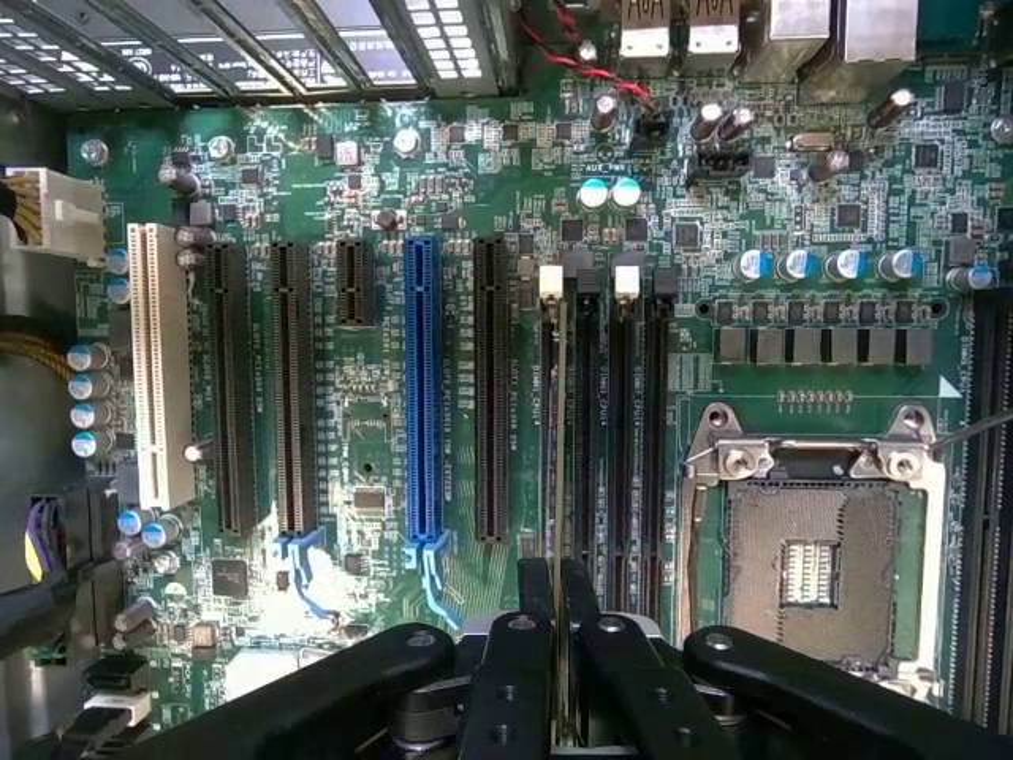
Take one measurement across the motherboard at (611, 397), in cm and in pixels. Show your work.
True span ≈ 26.4 cm
Endpoints: (110, 421), (968, 380)
Span in pixels = √((968 − 110)² + (421 − 380)²) = 859 px
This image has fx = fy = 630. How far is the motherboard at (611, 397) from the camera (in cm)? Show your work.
Depth = focal length × true span / span in pixels = 630 × 26.4 / 859 = 19.4 cm
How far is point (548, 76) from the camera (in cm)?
18.2
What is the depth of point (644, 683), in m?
0.09
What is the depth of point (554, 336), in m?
0.18
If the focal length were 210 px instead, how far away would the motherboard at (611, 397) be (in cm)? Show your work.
Depth = focal length × true span / span in pixels = 210 × 26.4 / 859 = 6.5 cm
